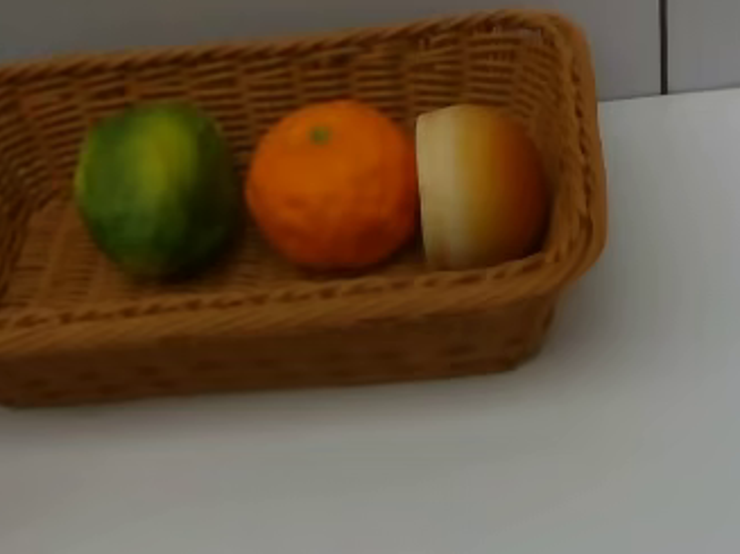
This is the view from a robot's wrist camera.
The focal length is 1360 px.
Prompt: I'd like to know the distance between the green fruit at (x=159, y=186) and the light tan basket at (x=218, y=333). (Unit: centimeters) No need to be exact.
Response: Just about 9 cm.

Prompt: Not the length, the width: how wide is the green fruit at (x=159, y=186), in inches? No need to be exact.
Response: I'd put it at 2 in.

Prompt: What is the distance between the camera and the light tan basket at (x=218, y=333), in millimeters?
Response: 441 mm from the camera.

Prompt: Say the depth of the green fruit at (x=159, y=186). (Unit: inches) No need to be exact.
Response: I'd say 20 in.

